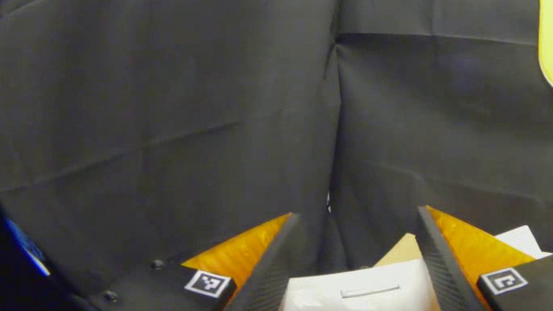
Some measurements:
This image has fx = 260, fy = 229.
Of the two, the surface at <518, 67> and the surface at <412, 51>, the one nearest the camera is the surface at <518, 67>.
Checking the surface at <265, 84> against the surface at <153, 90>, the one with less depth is the surface at <153, 90>.
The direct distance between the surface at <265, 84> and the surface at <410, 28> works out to 0.391 m.
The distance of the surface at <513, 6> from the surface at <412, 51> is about 0.286 m.
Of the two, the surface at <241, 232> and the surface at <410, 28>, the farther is the surface at <241, 232>.
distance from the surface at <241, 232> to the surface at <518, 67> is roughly 0.852 m
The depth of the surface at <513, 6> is 0.263 m.
